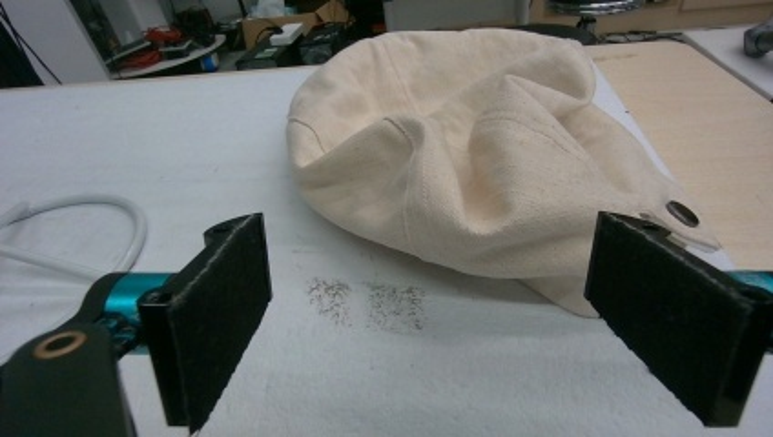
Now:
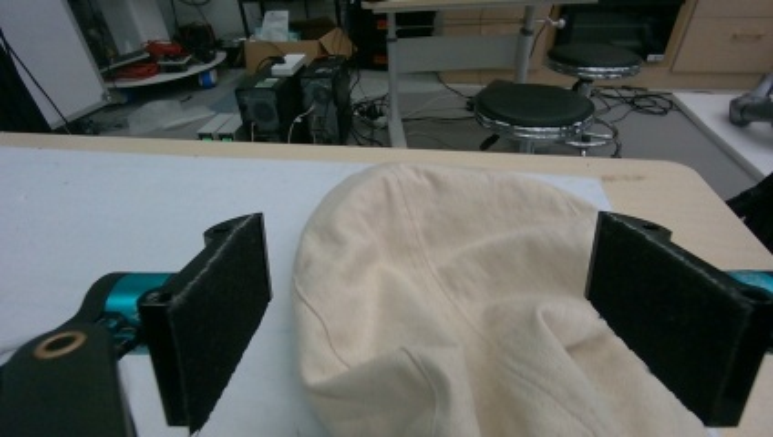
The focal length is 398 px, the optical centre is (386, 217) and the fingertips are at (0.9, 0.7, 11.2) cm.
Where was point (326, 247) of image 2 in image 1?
[317, 91]
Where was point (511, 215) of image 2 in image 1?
[494, 64]
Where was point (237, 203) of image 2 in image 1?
[238, 102]
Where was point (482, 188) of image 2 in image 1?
[464, 42]
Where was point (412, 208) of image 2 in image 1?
[399, 67]
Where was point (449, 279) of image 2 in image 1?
[436, 121]
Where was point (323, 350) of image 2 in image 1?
[313, 147]
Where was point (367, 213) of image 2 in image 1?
[355, 70]
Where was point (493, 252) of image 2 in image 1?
[476, 89]
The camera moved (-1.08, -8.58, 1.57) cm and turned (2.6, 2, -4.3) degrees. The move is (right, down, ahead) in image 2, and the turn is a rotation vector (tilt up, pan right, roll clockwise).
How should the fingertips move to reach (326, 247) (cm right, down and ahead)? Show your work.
In image 1: (317, 91)
Lens distortion: small
Without the rotation = (317, 91) rotated by (-2.6, -2, 4.3) degrees = (313, 105)
Parallax in y = 105 − 247 = -142 px
Pixels from centre = 105 − 217 = -112 px
Depth = (focal length × move down − pixels from centre × move ahead) ÷ parallax = (398 × (-8.58) − (-112) × 1.57) ÷ (-142) = (-3414.84 − (-175.84)) ÷ (-142) = -3239 ÷ (-142) = 22.8 cm
Right of the camera = (x − centre x) × depth ÷ focal length = (326 − 386) × 22.8 ÷ 398 = -3.4 cm
Down from the camera = (y − centre y) × depth ÷ focal length = (247 − 217) × 22.8 ÷ 398 = 1.7 cm
From the fingertips = (right, down, depth) − fingertips = (-3.4, 1.7, 22.8) − (0.9, 0.7, 11.2) = (-4.3, 1.0, 11.6) cm
Is that point where the fingertips would close? no
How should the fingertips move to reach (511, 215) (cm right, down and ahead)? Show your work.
In image 1: (494, 64)
Lens distortion: small
Without the rotation = (494, 64) rotated by (-2.6, -2, 4.3) degrees = (488, 93)
Parallax in y = 93 − 215 = -122 px
Pixels from centre = 93 − 217 = -124 px
Depth = (focal length × move down − pixels from centre × move ahead) ÷ parallax = (398 × (-8.58) − (-124) × 1.57) ÷ (-122) = (-3414.84 − (-194.68)) ÷ (-122) = -3220.16 ÷ (-122) = 26.4 cm
Right of the camera = (x − centre x) × depth ÷ focal length = (511 − 386) × 26.4 ÷ 398 = 8.3 cm
Down from the camera = (y − centre y) × depth ÷ focal length = (215 − 217) × 26.4 ÷ 398 = -0.1 cm
From the fingertips = (right, down, depth) − fingertips = (8.3, -0.1, 26.4) − (0.9, 0.7, 11.2) = (7.4, -0.8, 15.2) cm
Is that point where the fingertips would close? no
